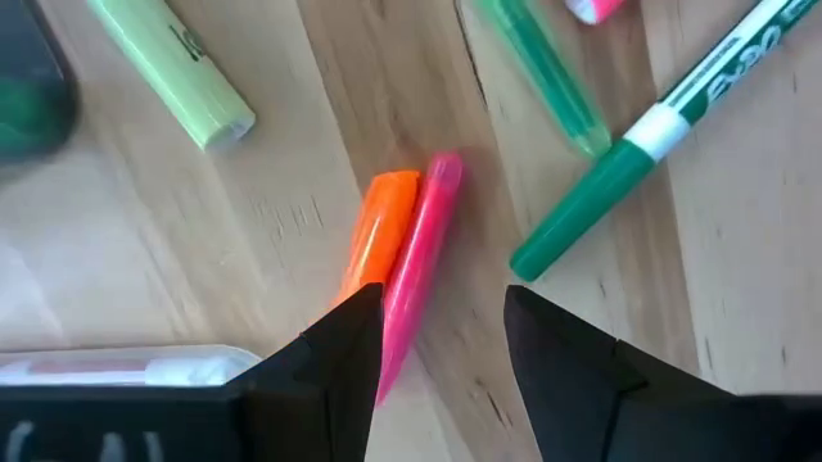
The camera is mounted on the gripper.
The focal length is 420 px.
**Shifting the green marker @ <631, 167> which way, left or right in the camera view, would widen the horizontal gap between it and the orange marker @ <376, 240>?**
Right

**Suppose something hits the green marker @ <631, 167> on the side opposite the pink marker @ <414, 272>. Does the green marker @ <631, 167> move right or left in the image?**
Left

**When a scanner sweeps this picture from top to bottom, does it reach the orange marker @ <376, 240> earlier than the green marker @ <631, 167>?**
No

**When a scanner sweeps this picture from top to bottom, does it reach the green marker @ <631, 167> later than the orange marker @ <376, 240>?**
No

